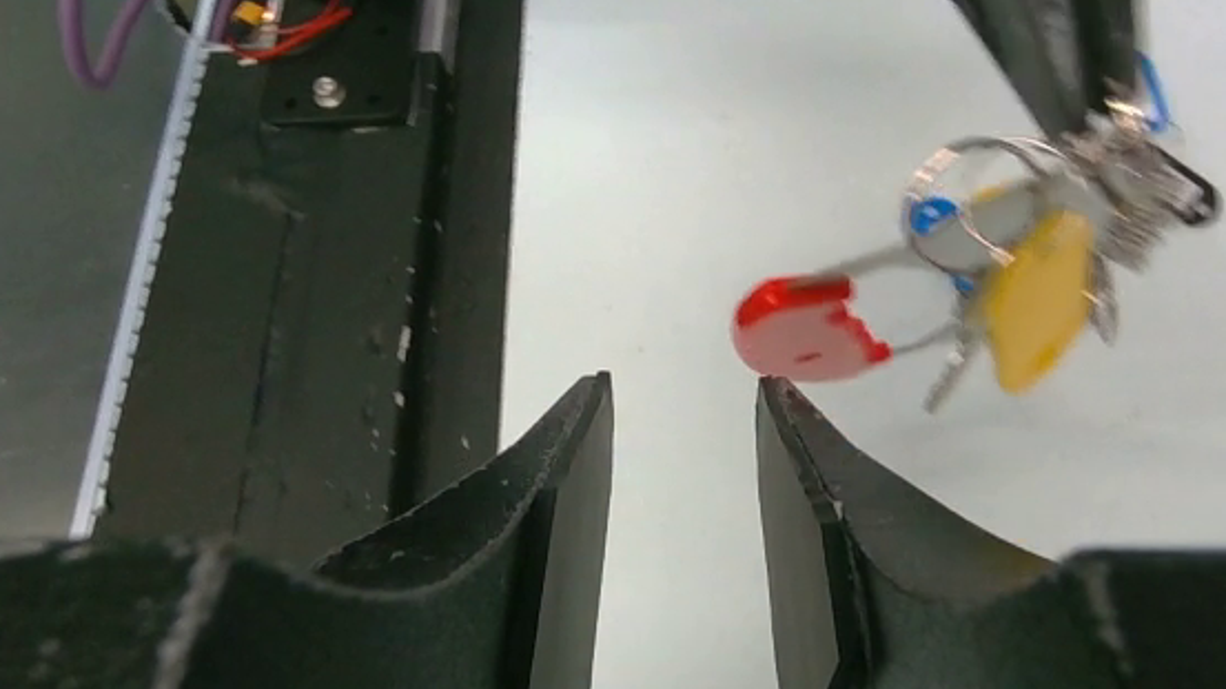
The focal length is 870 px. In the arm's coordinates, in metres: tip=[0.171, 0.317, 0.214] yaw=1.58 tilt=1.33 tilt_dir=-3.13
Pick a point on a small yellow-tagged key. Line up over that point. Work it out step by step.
Small yellow-tagged key: at (1032, 302)
Going straight down, the gripper lands at: (701, 563)
Offset right in the picture ≈ 0.059 m
Offset up in the picture ≈ 0.011 m
Picture right, in the arm's axes = (cos(yaw), sin(yaw)) = (cos(1.58), sin(1.58)) = (-0.009, 1.000)
Picture up, in the arm's axes = (-sin(yaw), cos(yaw)) = (-1.000, -0.009)
Move = offset right · picture right + offset up · picture up = 0.059 · (-0.009, 1.000) + 0.011 · (-1.000, -0.009) = (-0.012, 0.059) m
Target = tip + move = (0.171, 0.317) + (-0.012, 0.059) = (0.159, 0.376) m
Distance to move = √((-0.012)² + 0.059²) = 0.060 m
Lined up already (within 0.02 m)? 0.060 ≥ 0.02, so no
